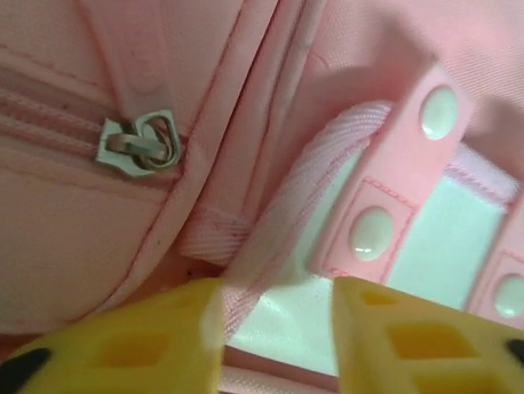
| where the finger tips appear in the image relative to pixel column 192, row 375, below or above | above |
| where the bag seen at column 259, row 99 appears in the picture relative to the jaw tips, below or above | above |
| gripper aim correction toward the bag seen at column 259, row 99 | left: 0.4cm / up: 3.8cm |
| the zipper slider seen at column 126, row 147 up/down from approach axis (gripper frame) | up: 3.6cm |
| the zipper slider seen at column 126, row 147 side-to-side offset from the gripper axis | left: 2.6cm |
